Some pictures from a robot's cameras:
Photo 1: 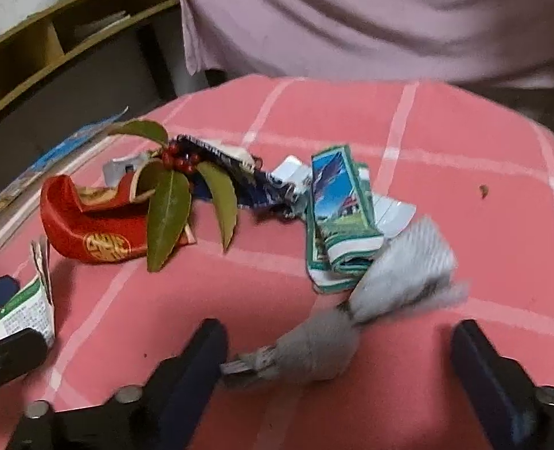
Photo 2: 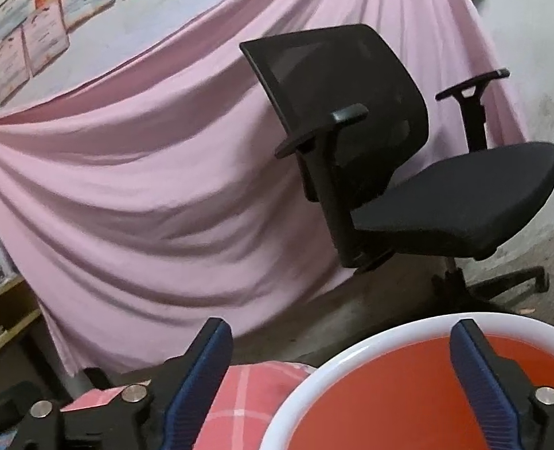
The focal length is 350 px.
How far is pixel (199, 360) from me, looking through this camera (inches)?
3.7in
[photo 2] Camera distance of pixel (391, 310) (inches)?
45.0in
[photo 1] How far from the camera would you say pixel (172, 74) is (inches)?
50.9in
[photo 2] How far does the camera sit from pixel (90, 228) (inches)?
40.3in
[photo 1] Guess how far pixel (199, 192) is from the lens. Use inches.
8.1in
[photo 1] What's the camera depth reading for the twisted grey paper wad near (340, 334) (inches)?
4.6in
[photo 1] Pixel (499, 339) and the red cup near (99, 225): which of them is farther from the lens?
the red cup near (99, 225)
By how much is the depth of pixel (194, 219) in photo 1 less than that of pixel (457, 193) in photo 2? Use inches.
14.6in
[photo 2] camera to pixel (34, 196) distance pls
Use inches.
39.4in
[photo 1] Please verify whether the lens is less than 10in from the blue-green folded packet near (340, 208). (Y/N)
Y
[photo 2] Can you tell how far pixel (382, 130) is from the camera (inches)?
34.6in
